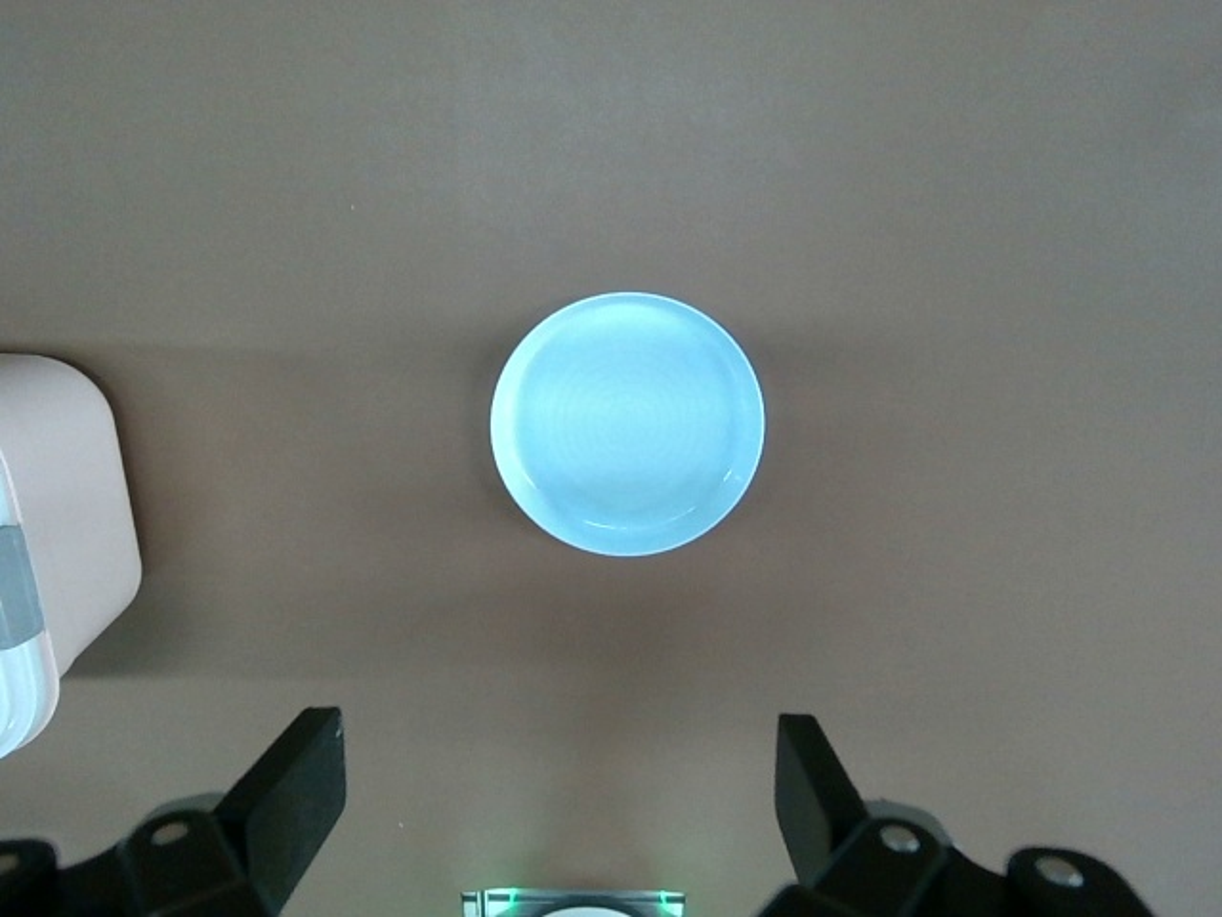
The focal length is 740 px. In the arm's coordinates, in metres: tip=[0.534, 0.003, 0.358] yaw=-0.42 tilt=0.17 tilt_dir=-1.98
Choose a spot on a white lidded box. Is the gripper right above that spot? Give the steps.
White lidded box: pixel (46, 533)
Where the gripper would land: (592, 400)
Offset right in the picture ≈ -0.305 m
Offset up in the picture ≈ -0.048 m
Picture right, in the arm's axes = (cos(yaw), sin(yaw)) = (cos(-0.42), sin(-0.42)) = (0.913, -0.408)
Picture up, in the arm's axes = (-sin(yaw), cos(yaw)) = (0.408, 0.913)
Move = offset right · picture right + offset up · picture up = -0.305 · (0.913, -0.408) + (-0.048) · (0.408, 0.913) = (-0.298, 0.081) m
New position = tip + move = (0.534, 0.003) + (-0.298, 0.081) = (0.236, 0.084) m
Length of the move = √((-0.298)² + 0.081²) = 0.309 m
Lined up (within 0.02 m)? 0.309 ≥ 0.02, so no
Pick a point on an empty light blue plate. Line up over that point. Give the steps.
Empty light blue plate: pixel (627, 423)
Where the gripper would land: (592, 400)
Offset right in the picture ≈ 0.023 m
Offset up in the picture ≈ -0.017 m
Picture right, in the arm's axes = (cos(yaw), sin(yaw)) = (cos(-0.42), sin(-0.42)) = (0.913, -0.408)
Picture up, in the arm's axes = (-sin(yaw), cos(yaw)) = (0.408, 0.913)
Move = offset right · picture right + offset up · picture up = 0.023 · (0.913, -0.408) + (-0.017) · (0.408, 0.913) = (0.014, -0.025) m
New position = tip + move = (0.534, 0.003) + (0.014, -0.025) = (0.548, -0.022) m
Length of the move = √(0.014² + (-0.025)²) = 0.029 m
Lined up already (within 0.02 m)? 0.029 ≥ 0.02, so no
